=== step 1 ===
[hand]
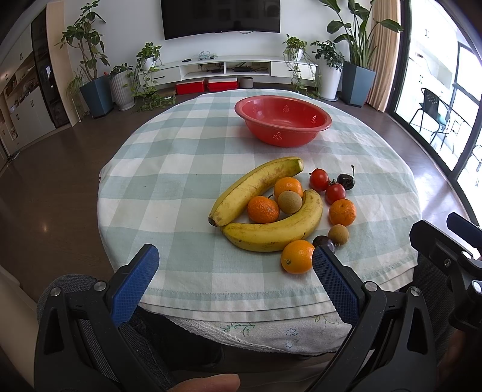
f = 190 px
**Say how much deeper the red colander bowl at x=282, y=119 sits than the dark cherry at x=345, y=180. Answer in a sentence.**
From the camera, the red colander bowl at x=282, y=119 is more distant than the dark cherry at x=345, y=180 by 0.161 metres.

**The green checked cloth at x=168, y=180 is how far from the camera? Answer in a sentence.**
The green checked cloth at x=168, y=180 sits 0.288 metres from the camera.

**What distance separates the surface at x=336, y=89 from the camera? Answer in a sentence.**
As far as I can tell, the surface at x=336, y=89 is 1.725 metres from the camera.

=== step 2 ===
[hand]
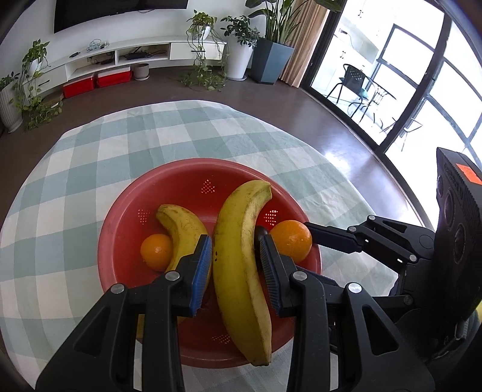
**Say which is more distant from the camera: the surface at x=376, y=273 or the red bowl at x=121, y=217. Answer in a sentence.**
Measured from the camera, the farther of the surface at x=376, y=273 and the red bowl at x=121, y=217 is the surface at x=376, y=273.

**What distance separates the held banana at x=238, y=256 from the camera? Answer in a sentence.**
Relative to the camera, the held banana at x=238, y=256 sits at a depth of 0.101 metres.

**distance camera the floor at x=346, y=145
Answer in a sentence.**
The image puts the floor at x=346, y=145 at a depth of 1.530 metres.

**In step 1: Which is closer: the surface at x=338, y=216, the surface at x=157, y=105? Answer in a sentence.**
Looking at the surface at x=338, y=216 and the surface at x=157, y=105, the camera sits closer to the surface at x=338, y=216.

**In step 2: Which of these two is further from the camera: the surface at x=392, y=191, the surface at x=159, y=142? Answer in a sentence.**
Between the surface at x=159, y=142 and the surface at x=392, y=191, the one that lies farther from the camera is the surface at x=392, y=191.

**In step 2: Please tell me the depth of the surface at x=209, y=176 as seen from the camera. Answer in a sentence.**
The camera depth at the surface at x=209, y=176 is 0.202 metres.

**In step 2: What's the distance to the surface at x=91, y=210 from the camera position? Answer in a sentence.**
Relative to the camera, the surface at x=91, y=210 sits at a depth of 0.183 metres.

